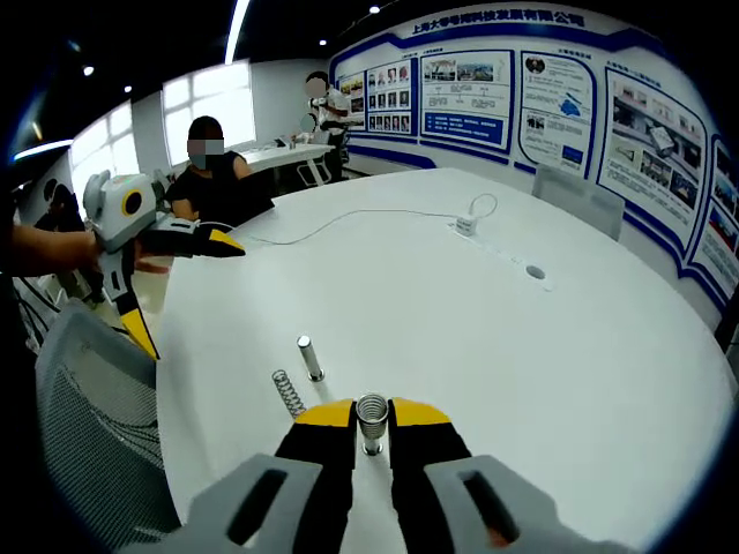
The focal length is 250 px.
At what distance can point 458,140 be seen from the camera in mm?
2090

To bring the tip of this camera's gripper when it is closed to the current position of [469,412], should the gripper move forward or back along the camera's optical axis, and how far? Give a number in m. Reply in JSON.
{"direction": "forward", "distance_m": 0.067}

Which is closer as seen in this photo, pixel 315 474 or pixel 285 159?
pixel 315 474

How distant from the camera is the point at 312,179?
223.2cm

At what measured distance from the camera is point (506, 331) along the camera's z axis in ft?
0.877

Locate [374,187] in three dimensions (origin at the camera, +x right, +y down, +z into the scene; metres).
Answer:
(0.003, -0.316, 0.739)

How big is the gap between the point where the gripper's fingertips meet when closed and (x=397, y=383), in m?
0.105

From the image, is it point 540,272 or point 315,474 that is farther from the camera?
point 540,272

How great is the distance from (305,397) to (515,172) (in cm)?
232.3

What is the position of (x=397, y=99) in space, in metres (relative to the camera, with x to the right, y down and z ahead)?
(0.309, -2.401, 2.460)

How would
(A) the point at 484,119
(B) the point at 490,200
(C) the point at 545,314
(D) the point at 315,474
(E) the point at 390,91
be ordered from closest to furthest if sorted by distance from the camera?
(D) the point at 315,474
(C) the point at 545,314
(B) the point at 490,200
(A) the point at 484,119
(E) the point at 390,91

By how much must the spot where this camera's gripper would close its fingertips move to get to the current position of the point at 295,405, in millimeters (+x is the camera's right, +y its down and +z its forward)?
(-76, 49, 71)

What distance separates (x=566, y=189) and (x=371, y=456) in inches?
41.23

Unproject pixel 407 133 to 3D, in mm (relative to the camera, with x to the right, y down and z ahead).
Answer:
(424, -1947, 2650)

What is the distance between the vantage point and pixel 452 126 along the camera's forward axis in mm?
2065

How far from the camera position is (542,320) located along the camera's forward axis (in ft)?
0.912

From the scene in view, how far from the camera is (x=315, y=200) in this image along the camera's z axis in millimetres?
659

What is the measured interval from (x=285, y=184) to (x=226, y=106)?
2.746m

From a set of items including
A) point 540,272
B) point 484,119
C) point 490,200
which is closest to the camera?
point 540,272

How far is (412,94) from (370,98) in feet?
3.134

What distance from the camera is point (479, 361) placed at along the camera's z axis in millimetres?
237

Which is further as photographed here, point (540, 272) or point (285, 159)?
point (285, 159)

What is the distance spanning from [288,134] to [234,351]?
473.4 centimetres

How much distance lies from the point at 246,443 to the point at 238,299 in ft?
0.721

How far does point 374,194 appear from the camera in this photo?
0.677m

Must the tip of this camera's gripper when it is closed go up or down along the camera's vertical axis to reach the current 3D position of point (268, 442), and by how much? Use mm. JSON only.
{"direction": "down", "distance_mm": 78}

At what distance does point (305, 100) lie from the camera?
11.387 ft
